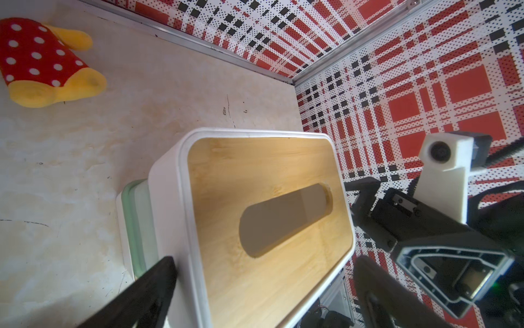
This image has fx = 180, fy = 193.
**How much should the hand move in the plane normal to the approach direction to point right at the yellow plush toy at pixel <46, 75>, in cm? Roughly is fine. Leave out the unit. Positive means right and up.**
-29, 7

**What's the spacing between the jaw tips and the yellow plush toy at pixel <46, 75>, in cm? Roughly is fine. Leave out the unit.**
36

